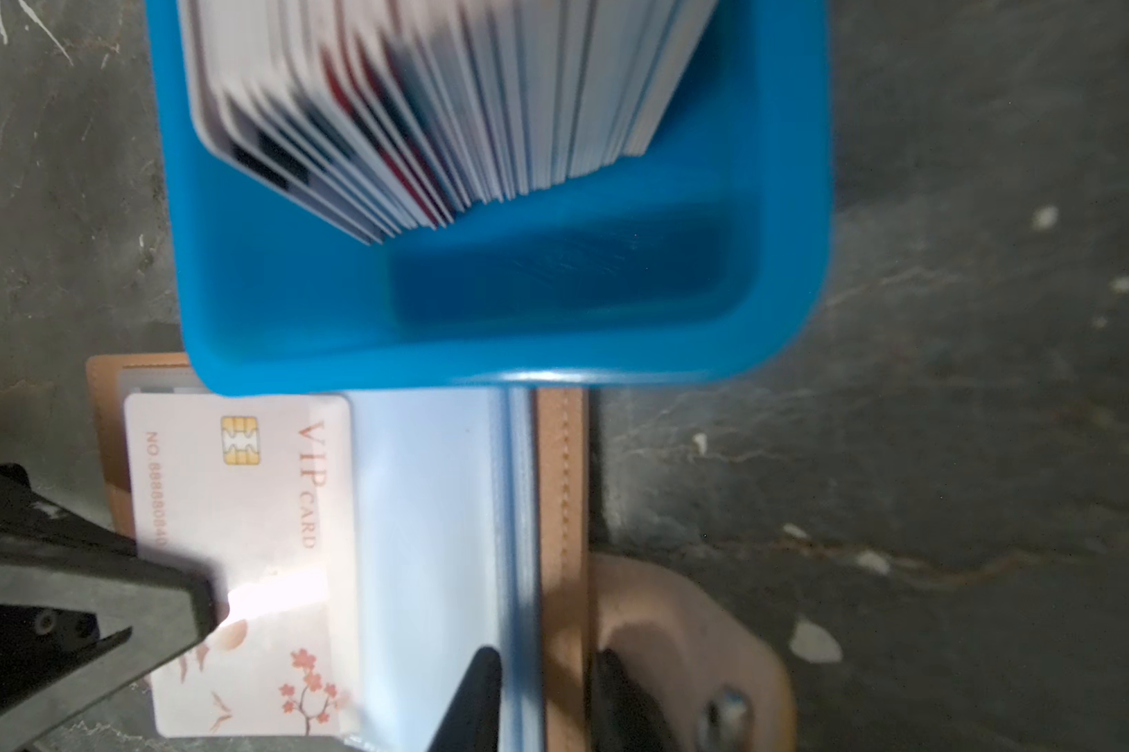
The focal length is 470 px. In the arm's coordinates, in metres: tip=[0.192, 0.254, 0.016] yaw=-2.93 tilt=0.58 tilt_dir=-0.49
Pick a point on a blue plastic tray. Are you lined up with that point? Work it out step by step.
Blue plastic tray: pixel (651, 273)
Where the gripper would land: (556, 667)
Error right in the picture ≈ 0.017 m
Error up in the picture ≈ 0.074 m
Picture right, in the arm's axes = (cos(yaw), sin(yaw)) = (cos(-2.93), sin(-2.93)) = (-0.978, -0.210)
Picture up, in the arm's axes = (-sin(yaw), cos(yaw)) = (0.210, -0.978)
Move = error right · picture right + error up · picture up = 0.017 · (-0.978, -0.210) + 0.074 · (0.210, -0.978) = (-0.001, -0.076) m
Goal = tip + move = (0.192, 0.254) + (-0.001, -0.076) = (0.191, 0.178) m
Distance to move = √((-0.001)² + (-0.076)²) = 0.076 m
Lined up (within 0.02 m)? 0.076 ≥ 0.02, so no
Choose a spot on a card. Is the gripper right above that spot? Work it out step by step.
Card: pixel (239, 466)
Where the gripper would land: (556, 667)
Error right in the picture ≈ -0.087 m
Error up in the picture ≈ 0.032 m
Picture right, in the arm's axes = (cos(yaw), sin(yaw)) = (cos(-2.93), sin(-2.93)) = (-0.978, -0.210)
Picture up, in the arm's axes = (-sin(yaw), cos(yaw)) = (0.210, -0.978)
Move = error right · picture right + error up · picture up = -0.087 · (-0.978, -0.210) + 0.032 · (0.210, -0.978) = (0.092, -0.013) m
Goal = tip + move = (0.192, 0.254) + (0.092, -0.013) = (0.284, 0.241) m
Distance to move = √(0.092² + (-0.013)²) = 0.093 m
Lined up (within 0.02 m)? 0.093 ≥ 0.02, so no
